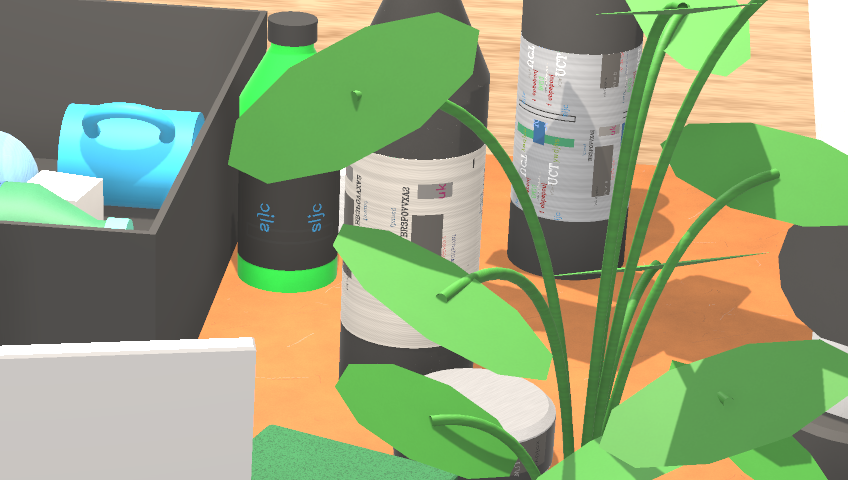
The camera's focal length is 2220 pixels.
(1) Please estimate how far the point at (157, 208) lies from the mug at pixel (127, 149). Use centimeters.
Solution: About 5 centimetres.
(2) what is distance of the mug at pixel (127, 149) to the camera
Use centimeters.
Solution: About 144 centimetres from the camera.
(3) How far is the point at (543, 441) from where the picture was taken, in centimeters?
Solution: Estimated at 115 centimetres.
